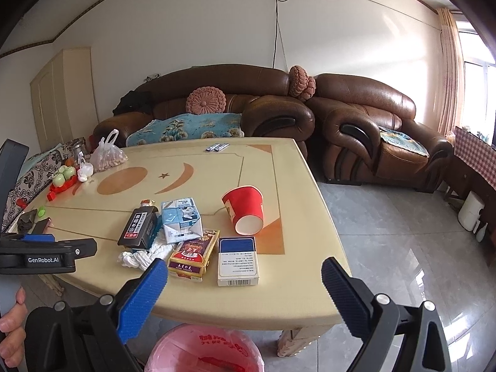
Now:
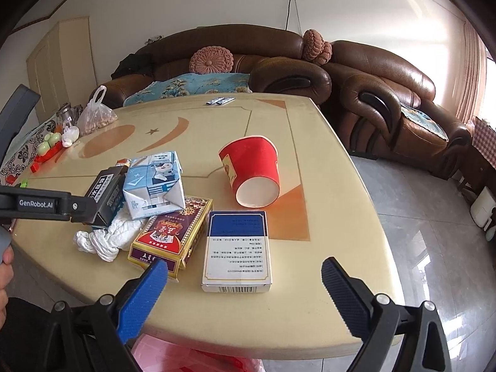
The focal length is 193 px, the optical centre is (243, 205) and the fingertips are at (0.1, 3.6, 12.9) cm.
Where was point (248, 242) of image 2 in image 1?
[244, 255]
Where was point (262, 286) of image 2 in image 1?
[253, 279]
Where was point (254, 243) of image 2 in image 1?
[248, 255]
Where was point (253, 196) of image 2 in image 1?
[246, 227]
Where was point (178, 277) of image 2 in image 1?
[202, 276]
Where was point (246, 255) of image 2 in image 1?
[243, 262]
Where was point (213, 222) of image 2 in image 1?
[222, 244]
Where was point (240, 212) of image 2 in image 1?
[238, 237]
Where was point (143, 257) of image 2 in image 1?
[178, 266]
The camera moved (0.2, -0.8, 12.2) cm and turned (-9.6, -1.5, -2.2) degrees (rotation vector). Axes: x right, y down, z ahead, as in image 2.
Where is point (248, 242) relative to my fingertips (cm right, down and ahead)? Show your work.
Match in image 1: (244, 255)
Lens distortion: small
With the camera's turn undone = (244, 255) rotated by (9.6, 1.5, 2.2) degrees = (248, 222)
Disparity in y = 222 - 242 = -20 px
Pixels from centre = 222 - 205 = 17 px
Depth = (focal length × move down - pixels from centre × move ahead) / disparity = (193 × (-0.8) - 17 × 12.2) / (-20) = (-154.4 - 207.4) / (-20) = -361.8 / (-20) = 18.1 cm
Right of the camera = (x - centre x) × depth / focal length = (248 - 243) × 18.1 / 193 = 0.5 cm
Down from the camera = (y - centre y) × depth / focal length = (242 - 205) × 18.1 / 193 = 3.5 cm
From the fingertips = (right, down, depth) - fingertips = (0.5, 3.5, 18.1) - (0.1, 3.6, 12.9) = (0.4, -0.1, 5.2) cm
If I closed now, would that point be between the fingertips? no
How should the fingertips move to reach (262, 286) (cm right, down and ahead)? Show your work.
Match in image 1: (253, 279)
Lens distortion: small
With the camera's turn undone = (253, 279) rotated by (9.6, 1.5, 2.2) degrees = (255, 244)
Disparity in y = 244 - 286 = -42 px
Pixels from centre = 244 - 205 = 39 px
Depth = (focal length × move down - pixels from centre × move ahead) / disparity = (193 × (-0.8) - 39 × 12.2) / (-42) = (-154.4 - 475.8) / (-42) = -630.2 / (-42) = 15.0 cm
Right of the camera ≈ 1.6 cm
Down from the camera ≈ 6.8 cm
From the fingertips = (right, down, depth) - fingertips = (1.6, 6.8, 15.0) - (0.1, 3.6, 12.9) = (1.5, 3.2, 2.1) cm
If I closed now, would that point be between the fingertips? no
